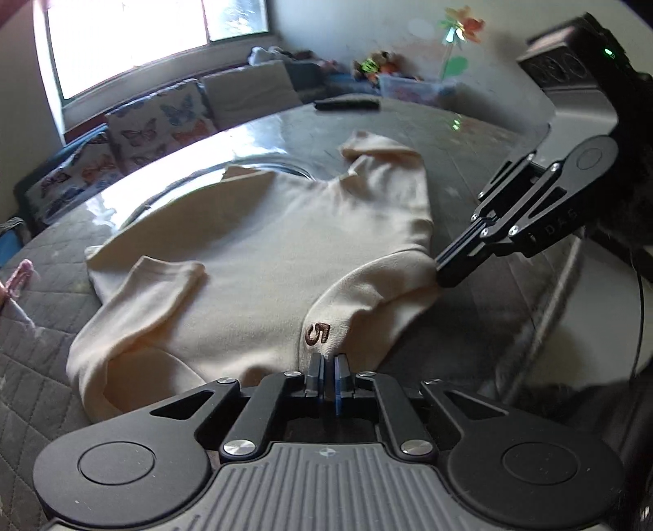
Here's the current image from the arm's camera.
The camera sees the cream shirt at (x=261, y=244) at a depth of 11.2 in.
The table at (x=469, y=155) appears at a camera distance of 17.1 in.
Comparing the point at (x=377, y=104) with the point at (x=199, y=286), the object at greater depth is the point at (x=377, y=104).
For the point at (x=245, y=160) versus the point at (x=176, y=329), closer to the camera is the point at (x=176, y=329).
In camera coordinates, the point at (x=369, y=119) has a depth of 23.1 in.
